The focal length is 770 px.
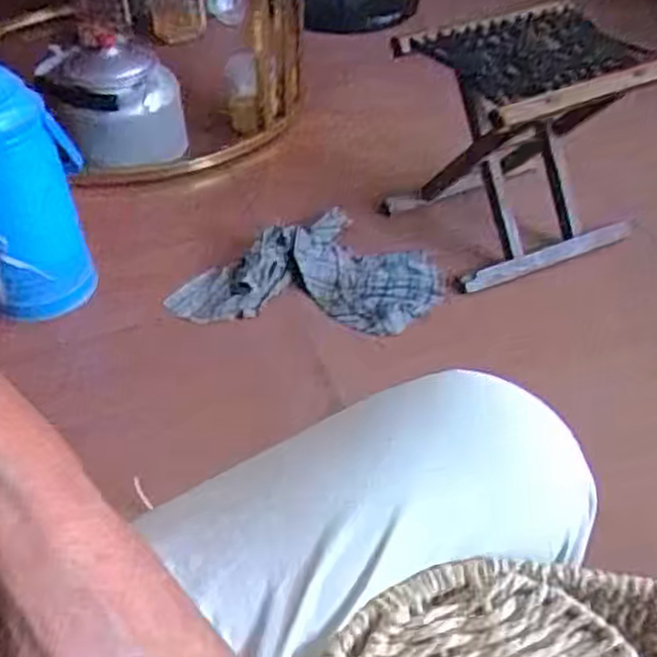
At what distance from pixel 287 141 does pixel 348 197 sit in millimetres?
213

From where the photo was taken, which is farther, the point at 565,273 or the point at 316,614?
the point at 565,273

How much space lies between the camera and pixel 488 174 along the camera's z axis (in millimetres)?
1277

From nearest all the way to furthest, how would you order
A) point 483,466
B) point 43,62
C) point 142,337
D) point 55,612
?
point 55,612 → point 483,466 → point 142,337 → point 43,62

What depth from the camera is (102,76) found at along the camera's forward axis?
4.204 ft

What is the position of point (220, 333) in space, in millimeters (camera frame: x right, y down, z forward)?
(-157, 7, 1122)

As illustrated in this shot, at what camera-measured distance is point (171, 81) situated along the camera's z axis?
1316 mm

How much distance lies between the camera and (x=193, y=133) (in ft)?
5.203

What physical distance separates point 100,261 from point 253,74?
0.497 m

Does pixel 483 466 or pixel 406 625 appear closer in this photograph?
pixel 406 625

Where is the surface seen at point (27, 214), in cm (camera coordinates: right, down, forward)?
(-38.7, -14.6, 99.8)

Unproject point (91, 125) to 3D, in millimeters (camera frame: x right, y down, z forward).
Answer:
(-399, -341, 1308)

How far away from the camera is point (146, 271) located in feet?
4.007

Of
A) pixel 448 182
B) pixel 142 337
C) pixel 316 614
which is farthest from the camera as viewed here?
pixel 448 182

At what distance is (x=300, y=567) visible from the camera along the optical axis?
0.294m

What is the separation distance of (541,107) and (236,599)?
87.8 centimetres

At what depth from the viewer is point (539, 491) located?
321mm

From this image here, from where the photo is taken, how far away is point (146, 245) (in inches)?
49.74

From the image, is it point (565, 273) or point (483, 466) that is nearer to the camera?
point (483, 466)

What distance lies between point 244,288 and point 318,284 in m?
0.112

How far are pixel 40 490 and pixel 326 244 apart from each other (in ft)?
3.278

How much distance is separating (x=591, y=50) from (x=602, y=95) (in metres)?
0.113

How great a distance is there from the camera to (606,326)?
99.4cm
